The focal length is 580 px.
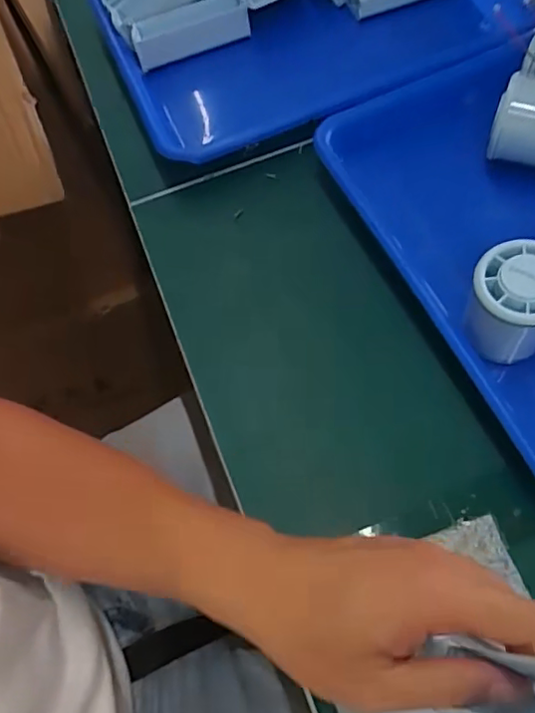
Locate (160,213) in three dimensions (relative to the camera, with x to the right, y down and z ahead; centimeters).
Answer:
(-9.3, -12.5, 53.9)

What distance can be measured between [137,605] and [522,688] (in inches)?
12.81

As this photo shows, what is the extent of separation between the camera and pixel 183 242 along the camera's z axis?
1.857 feet

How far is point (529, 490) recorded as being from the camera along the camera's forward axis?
0.334m

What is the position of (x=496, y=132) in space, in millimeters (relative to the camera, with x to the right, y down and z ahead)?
(162, -155, 414)

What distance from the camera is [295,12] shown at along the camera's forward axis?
56.5 centimetres

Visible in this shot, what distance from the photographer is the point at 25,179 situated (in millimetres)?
499

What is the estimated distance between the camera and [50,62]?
56.6 cm

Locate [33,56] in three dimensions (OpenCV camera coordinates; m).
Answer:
(-0.204, -0.261, 0.553)

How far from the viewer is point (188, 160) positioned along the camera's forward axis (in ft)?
1.563

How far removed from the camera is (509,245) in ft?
1.130

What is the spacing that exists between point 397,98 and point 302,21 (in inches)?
6.01

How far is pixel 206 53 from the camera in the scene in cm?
55.7

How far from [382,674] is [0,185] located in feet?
1.506

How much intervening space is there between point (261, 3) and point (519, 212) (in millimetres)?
291

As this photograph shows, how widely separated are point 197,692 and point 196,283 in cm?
37.8

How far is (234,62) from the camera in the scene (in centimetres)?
56.9

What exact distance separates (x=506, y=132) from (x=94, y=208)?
42.2cm
